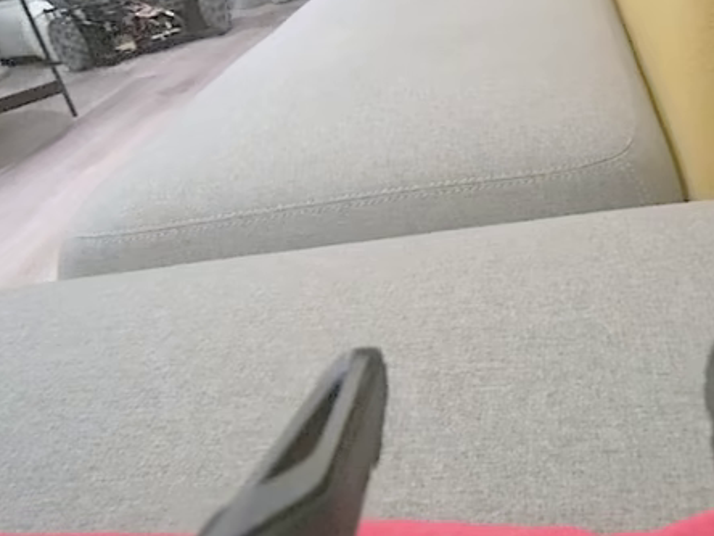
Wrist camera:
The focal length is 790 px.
(1) in the picture how much farther away the surface at column 129, row 71 is than the surface at column 528, row 192
(Unit: cm)
Solution: 251.2 cm
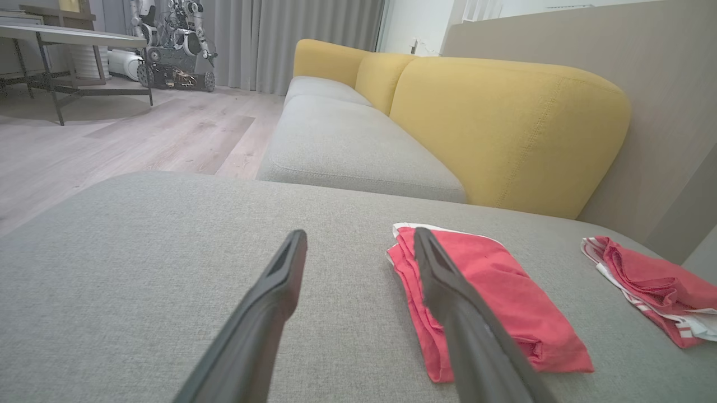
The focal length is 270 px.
(2) in the picture how much farther away the surface at column 361, row 16 is than the surface at column 284, row 279
(Unit: cm)
Solution: 308.7 cm
